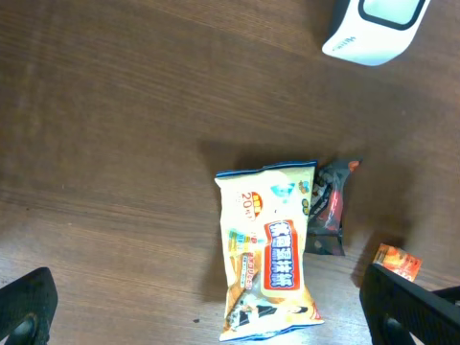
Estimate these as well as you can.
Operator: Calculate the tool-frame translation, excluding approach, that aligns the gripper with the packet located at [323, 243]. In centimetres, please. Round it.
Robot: In gripper coordinates, pointing the fingers straight at the packet located at [323, 243] calls for a shift of 15 centimetres to the right and 19 centimetres down.
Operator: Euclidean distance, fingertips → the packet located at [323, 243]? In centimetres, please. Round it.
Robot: Something like 36 centimetres.
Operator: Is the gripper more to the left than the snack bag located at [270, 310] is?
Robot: Yes
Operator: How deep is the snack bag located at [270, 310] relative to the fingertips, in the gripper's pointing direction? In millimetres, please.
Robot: Close to 183 millimetres.
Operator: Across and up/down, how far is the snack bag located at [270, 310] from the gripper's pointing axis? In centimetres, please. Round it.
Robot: You'd move 7 centimetres to the right and 23 centimetres down.
